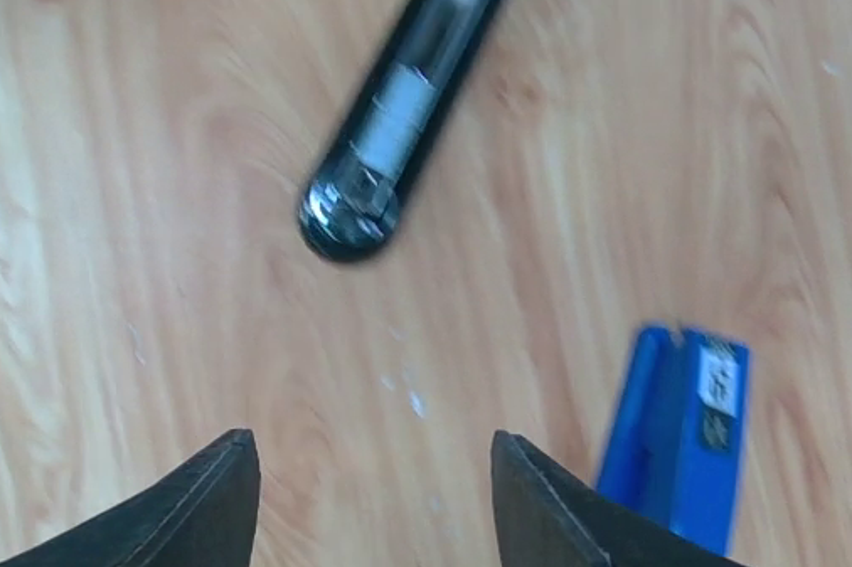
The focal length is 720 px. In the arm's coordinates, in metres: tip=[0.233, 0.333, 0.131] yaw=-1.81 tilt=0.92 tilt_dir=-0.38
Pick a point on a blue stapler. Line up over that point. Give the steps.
Blue stapler: at (670, 470)
Where the gripper would land: (308, 425)
Gap right in the image: about 0.117 m
Gap up in the image: about -0.015 m
Image right, in the arm's axes = (cos(yaw), sin(yaw)) = (cos(-1.81), sin(-1.81)) = (-0.237, -0.972)
Image up, in the arm's axes = (-sin(yaw), cos(yaw)) = (0.972, -0.237)
Move = gap right * image right + gap up * image up = 0.117 * (-0.237, -0.972) + (-0.015) * (0.972, -0.237) = (-0.042, -0.110) m
Goal = tip + move = (0.233, 0.333) + (-0.042, -0.110) = (0.191, 0.223) m
Length of the move = sqrt((-0.042)^2 + (-0.110)^2) = 0.118 m
Lined up before moving (within 0.02 m)? 0.118 >= 0.02, so no
